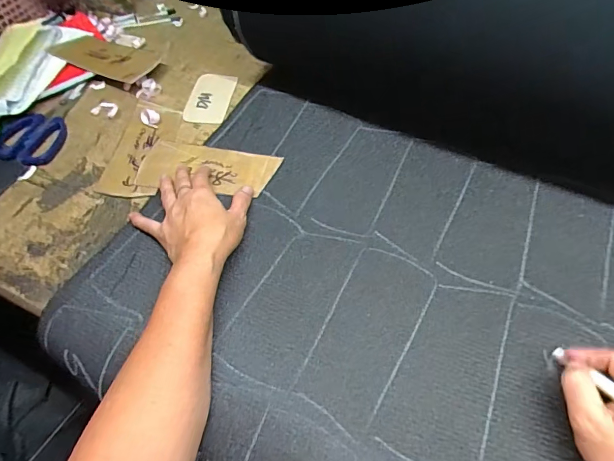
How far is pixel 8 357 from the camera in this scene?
0.53 m

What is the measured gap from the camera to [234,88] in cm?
56.4

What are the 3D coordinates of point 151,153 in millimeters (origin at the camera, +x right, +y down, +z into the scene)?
(-192, -94, 492)

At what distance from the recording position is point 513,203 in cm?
44.4

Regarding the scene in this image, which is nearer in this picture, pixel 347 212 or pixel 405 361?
pixel 405 361

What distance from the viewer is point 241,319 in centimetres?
37.4

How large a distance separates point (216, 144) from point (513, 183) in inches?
13.79

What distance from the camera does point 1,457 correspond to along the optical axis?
0.48 metres

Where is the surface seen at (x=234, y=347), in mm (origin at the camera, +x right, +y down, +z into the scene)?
(-65, 104, 359)

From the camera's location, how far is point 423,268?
402 mm

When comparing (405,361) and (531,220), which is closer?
(405,361)

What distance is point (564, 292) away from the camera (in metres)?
0.38

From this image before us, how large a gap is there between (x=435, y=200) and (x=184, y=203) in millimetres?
268

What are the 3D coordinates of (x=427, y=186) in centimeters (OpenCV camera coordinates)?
(13.6, -4.9, 45.9)

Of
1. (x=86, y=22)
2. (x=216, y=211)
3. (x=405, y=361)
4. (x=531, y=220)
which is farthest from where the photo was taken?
(x=86, y=22)

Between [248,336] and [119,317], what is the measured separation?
12.2cm

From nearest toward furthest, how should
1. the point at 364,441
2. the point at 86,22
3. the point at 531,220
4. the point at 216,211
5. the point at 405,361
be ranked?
1. the point at 364,441
2. the point at 405,361
3. the point at 216,211
4. the point at 531,220
5. the point at 86,22

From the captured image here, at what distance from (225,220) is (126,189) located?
0.15 m

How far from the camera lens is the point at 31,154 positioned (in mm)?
485

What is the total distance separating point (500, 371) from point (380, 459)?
0.13 m

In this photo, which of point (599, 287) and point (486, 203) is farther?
point (486, 203)

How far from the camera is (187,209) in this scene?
15.49 inches

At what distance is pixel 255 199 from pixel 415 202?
0.18 meters
